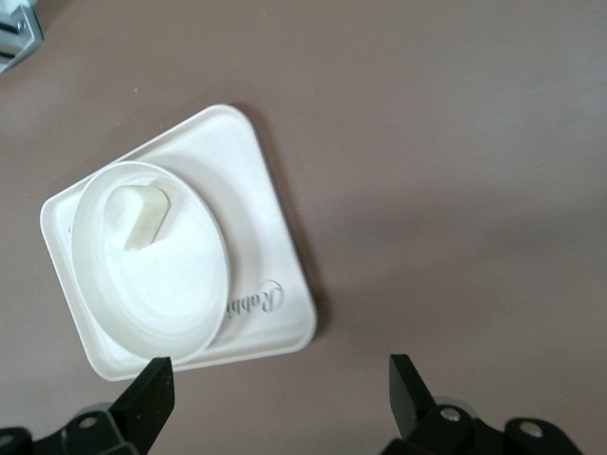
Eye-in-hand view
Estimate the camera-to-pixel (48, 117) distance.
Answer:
40.7 cm
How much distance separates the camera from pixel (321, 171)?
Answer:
29.4 cm
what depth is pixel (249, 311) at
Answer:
33.8 cm
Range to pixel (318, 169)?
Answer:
29.4 cm
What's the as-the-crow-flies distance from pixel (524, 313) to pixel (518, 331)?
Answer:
1.4 cm
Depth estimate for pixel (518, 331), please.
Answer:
25.6 cm
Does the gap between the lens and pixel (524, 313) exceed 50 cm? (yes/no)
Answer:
no
